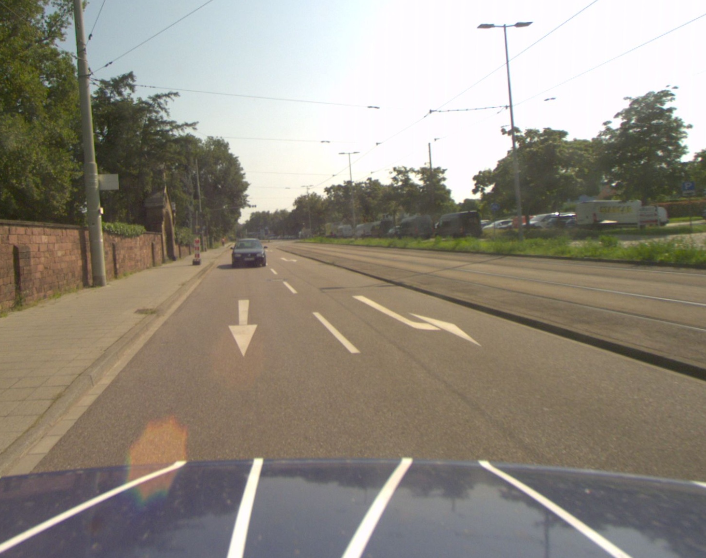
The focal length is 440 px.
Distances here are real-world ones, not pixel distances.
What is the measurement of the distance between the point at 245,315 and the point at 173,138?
71.2 feet

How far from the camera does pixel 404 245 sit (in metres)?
32.1

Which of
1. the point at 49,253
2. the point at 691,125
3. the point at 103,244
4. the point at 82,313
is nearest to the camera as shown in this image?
the point at 82,313

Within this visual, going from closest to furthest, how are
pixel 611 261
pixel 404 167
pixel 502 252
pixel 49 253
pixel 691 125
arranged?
pixel 49 253, pixel 611 261, pixel 502 252, pixel 691 125, pixel 404 167

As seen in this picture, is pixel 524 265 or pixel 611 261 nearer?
pixel 611 261

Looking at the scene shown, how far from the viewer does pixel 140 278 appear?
16.7 m

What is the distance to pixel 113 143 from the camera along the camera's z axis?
23.8 m

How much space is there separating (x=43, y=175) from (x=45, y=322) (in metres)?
13.2

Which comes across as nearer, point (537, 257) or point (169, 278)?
point (169, 278)

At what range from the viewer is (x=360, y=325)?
830 centimetres

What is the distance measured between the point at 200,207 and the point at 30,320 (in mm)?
52862

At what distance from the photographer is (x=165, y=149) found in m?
26.8

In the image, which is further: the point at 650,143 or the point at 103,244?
the point at 650,143

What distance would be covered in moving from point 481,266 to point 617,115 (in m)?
25.1

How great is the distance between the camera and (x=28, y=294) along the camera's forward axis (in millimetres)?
8563

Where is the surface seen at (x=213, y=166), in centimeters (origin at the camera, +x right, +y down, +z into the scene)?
(-2088, -1654, 6101)

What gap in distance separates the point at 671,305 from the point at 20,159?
847 inches

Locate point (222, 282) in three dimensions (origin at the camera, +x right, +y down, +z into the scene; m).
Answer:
(-4.81, 0.16, 15.32)

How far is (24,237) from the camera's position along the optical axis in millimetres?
8700

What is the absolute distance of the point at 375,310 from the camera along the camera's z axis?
9.75 meters

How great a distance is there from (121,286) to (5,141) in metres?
8.71

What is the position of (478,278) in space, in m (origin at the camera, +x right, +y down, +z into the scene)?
(3.52, -0.08, 14.30)

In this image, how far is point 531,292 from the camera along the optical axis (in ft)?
36.8
